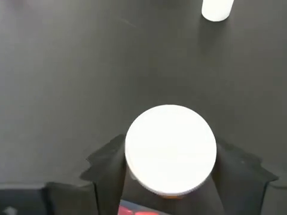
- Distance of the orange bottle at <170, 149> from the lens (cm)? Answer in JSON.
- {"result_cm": 9.4}
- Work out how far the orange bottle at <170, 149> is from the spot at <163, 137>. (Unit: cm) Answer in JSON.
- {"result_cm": 0.7}
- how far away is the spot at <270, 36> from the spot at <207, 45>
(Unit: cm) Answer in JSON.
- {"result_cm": 7.0}
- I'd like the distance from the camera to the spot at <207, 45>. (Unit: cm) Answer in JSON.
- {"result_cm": 21.0}
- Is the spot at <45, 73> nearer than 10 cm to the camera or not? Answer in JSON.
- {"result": false}
